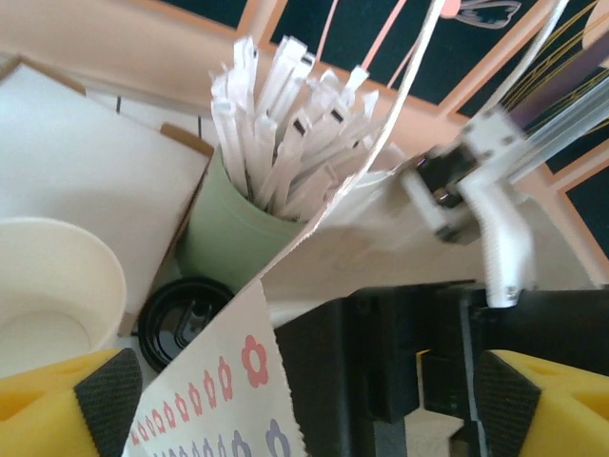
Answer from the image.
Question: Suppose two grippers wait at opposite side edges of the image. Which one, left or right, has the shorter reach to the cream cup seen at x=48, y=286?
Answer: Left

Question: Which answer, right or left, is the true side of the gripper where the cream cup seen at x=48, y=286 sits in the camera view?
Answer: Left

